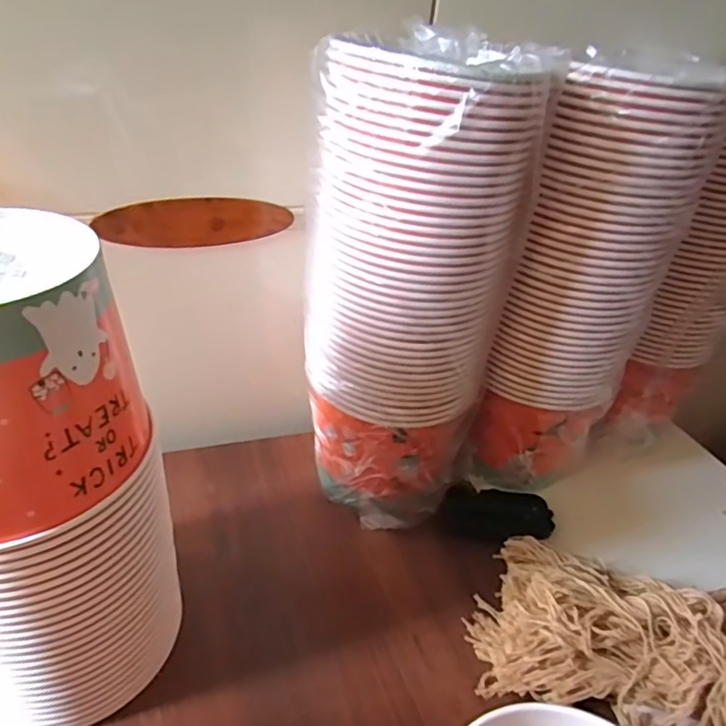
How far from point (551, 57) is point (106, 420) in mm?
394

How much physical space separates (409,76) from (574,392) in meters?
0.34

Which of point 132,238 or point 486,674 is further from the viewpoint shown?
point 132,238

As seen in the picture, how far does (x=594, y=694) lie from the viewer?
0.44m

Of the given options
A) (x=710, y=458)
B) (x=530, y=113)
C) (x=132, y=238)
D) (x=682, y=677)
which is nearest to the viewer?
(x=530, y=113)

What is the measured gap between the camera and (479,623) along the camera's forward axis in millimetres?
507

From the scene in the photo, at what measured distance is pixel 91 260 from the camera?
310 mm

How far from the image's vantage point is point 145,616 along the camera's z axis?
1.435ft

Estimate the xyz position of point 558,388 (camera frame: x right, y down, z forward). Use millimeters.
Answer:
(193, 26, 562)

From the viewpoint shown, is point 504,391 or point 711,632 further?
point 504,391

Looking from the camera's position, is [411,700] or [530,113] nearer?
[530,113]

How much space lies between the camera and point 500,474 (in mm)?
651

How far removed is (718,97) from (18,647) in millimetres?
596

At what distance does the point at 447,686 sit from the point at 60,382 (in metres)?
0.38

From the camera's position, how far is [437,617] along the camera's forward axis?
51.9 cm

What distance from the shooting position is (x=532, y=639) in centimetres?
46.2

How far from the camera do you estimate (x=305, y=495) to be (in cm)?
62.8

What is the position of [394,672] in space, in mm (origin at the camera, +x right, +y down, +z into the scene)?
(26, 257, 471)

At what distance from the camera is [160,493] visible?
43.3 centimetres

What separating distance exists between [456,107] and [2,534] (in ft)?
1.20

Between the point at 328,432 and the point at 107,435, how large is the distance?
0.893 ft

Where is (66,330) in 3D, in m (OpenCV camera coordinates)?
(-0.149, -0.016, 0.286)

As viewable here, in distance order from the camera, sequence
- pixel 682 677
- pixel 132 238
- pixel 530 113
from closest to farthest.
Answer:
1. pixel 530 113
2. pixel 682 677
3. pixel 132 238
